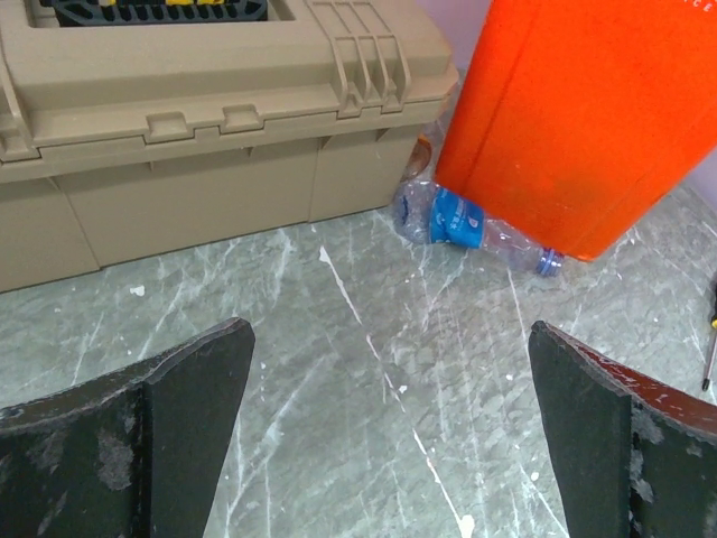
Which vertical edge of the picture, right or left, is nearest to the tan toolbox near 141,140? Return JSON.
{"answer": "left"}
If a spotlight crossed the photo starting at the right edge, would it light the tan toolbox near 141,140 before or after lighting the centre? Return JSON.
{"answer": "after"}
